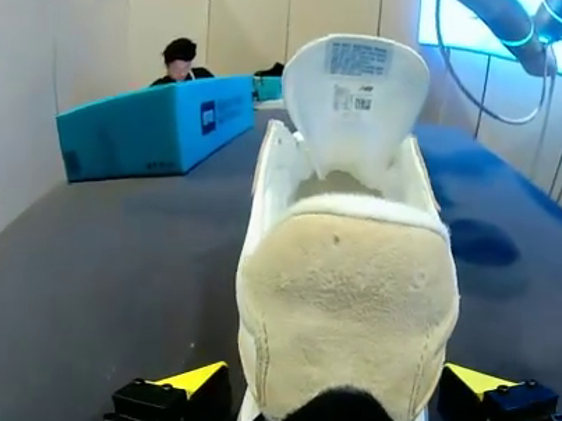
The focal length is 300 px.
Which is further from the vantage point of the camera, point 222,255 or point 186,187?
point 186,187

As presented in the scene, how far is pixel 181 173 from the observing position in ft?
1.442

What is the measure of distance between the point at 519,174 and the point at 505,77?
5.448ft

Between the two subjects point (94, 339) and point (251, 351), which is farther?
point (94, 339)

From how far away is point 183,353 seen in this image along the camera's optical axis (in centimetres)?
16.1

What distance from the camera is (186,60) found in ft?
5.328

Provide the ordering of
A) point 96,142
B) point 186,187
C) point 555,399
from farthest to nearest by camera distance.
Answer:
point 96,142, point 186,187, point 555,399

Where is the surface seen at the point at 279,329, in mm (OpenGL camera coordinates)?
(-1, -28, -65)

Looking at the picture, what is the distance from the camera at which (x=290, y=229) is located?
6.2cm

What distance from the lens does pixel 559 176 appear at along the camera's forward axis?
153.7 cm

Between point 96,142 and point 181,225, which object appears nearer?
point 181,225

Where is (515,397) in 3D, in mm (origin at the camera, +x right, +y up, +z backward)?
(58, -47, -46)

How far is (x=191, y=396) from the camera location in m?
0.071

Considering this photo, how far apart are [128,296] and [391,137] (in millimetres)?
222

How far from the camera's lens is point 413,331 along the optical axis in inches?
2.08

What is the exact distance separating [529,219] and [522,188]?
0.149m

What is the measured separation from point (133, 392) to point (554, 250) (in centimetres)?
39.9

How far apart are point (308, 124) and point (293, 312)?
0.133 meters

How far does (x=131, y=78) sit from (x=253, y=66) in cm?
106.9

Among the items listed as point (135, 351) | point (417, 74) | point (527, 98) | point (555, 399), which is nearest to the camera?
point (555, 399)

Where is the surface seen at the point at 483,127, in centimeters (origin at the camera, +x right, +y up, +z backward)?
(140.0, 66.6, -170.7)

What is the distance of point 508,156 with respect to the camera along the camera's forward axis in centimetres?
169.4

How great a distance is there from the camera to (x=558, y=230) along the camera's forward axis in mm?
274
